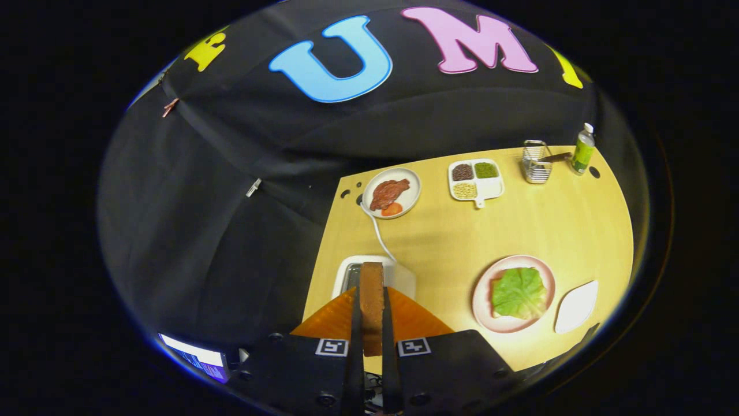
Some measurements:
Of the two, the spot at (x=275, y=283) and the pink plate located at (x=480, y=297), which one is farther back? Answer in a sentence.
Of the spot at (x=275, y=283) and the pink plate located at (x=480, y=297), the one sitting further away is the spot at (x=275, y=283).
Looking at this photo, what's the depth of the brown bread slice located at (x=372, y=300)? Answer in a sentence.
The brown bread slice located at (x=372, y=300) lies at roughly 4.2 inches from the camera.
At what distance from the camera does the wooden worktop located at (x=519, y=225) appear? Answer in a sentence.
In camera coordinates, the wooden worktop located at (x=519, y=225) has a depth of 14.6 inches.
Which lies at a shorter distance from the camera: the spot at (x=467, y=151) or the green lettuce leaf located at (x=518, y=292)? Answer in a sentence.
Depth-wise, of the spot at (x=467, y=151) and the green lettuce leaf located at (x=518, y=292), the nearer is the green lettuce leaf located at (x=518, y=292).
